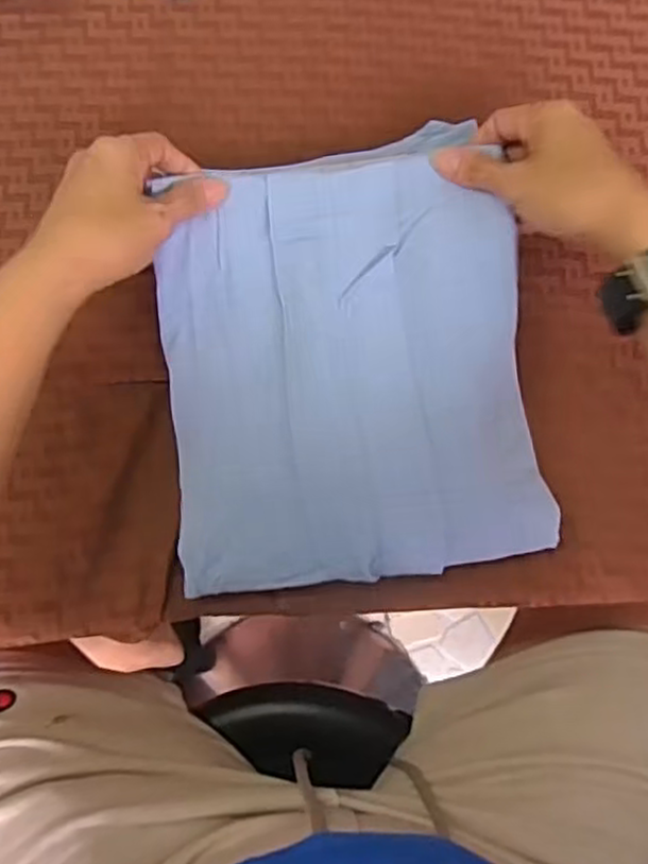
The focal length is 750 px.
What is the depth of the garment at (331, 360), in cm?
44.3
